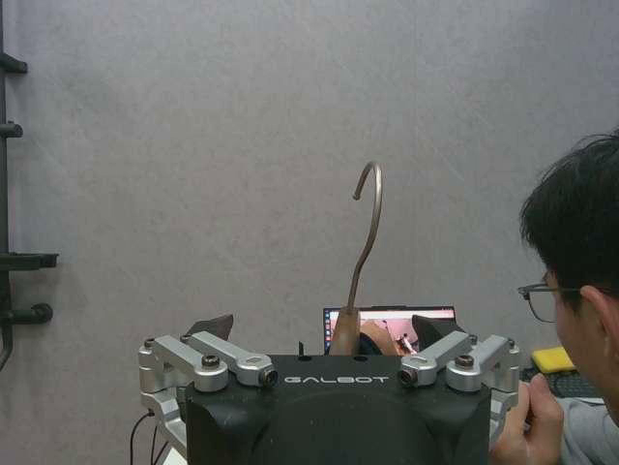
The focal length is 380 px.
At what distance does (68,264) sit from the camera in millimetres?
1139

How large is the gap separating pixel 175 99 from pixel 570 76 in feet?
3.96

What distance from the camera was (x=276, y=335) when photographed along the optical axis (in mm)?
1166

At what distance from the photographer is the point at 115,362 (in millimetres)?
1154

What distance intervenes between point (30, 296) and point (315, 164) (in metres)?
0.95

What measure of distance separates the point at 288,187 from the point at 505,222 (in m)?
0.68

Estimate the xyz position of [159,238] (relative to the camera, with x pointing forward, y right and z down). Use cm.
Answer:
(114.5, -44.4, 0.8)

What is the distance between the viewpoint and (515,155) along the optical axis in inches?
45.98

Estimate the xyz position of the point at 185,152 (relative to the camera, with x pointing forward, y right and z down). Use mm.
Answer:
(1138, -363, -250)

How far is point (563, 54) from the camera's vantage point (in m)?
1.16

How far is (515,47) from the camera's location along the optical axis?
115.6 centimetres

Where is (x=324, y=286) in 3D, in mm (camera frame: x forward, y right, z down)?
(1166, 56, 154)

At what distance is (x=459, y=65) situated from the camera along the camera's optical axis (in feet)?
3.78

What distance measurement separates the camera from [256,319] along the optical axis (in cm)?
116.3

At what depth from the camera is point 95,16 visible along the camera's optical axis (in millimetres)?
1115

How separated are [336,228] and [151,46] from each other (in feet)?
2.54

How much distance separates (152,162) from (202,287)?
40.5 centimetres

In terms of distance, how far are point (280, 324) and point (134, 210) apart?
1.826ft
